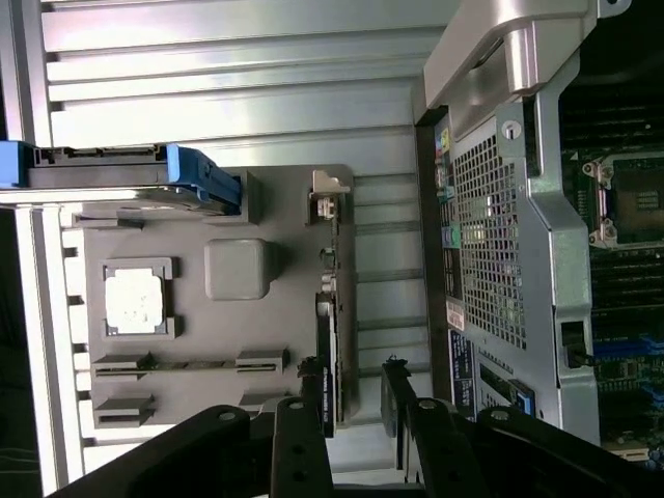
In the real scene, the spot at pixel [540, 280] and the spot at pixel [347, 365] are separated by 18.9 cm, point to point.
Measured from the camera, the farther of the spot at pixel [476, 213] and the spot at pixel [392, 297] is the spot at pixel [392, 297].
Seen from the camera, the spot at pixel [347, 365] lies at a depth of 33.3 cm.
The distance from the camera to the spot at pixel [112, 303] is 31.5 cm.
Relative to the spot at pixel [540, 280], the spot at pixel [307, 301] is further back by 15.3 cm.
The photo places the spot at pixel [639, 405] at a depth of 32.6 cm.
Measured point to point, the spot at pixel [639, 405] and the spot at pixel [392, 297] are 21.7 cm apart.
